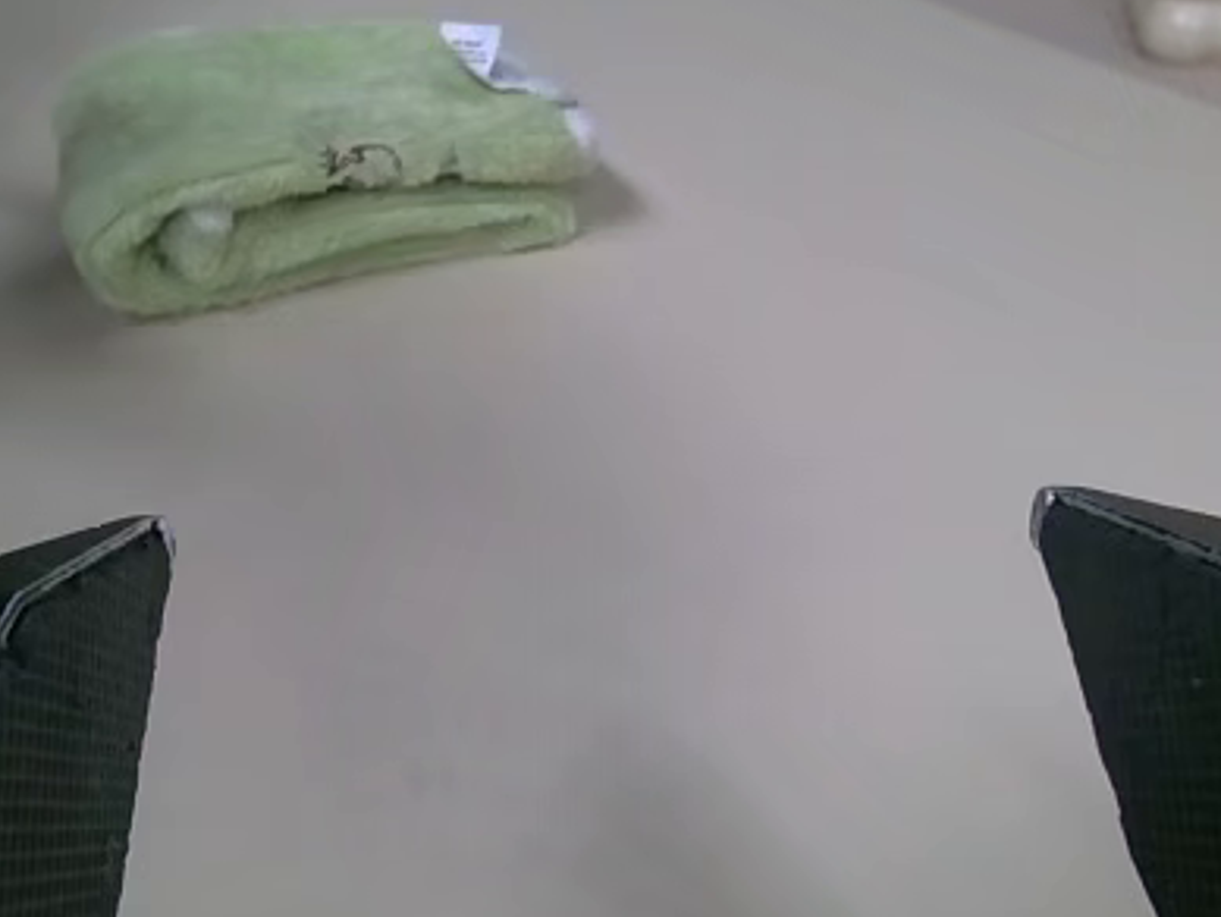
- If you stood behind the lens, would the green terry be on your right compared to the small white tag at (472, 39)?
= no
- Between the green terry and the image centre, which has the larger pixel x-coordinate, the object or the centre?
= the centre
